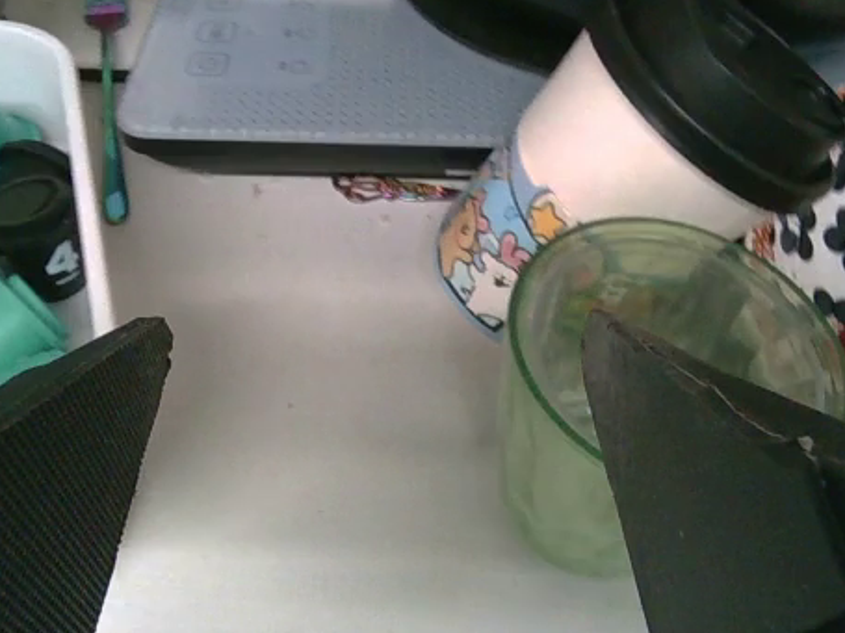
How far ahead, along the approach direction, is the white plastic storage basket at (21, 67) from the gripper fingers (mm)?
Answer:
176 millimeters
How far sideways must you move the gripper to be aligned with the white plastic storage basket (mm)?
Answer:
146 millimeters left
